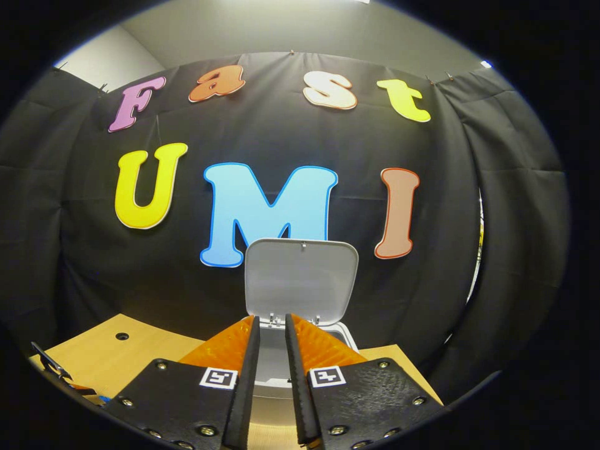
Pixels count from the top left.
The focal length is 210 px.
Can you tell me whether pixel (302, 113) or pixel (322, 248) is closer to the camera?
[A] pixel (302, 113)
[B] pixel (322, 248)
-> [B]
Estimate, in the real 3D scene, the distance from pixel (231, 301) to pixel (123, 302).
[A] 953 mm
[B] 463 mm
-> [B]
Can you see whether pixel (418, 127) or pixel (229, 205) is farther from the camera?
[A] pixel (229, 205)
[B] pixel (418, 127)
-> [B]
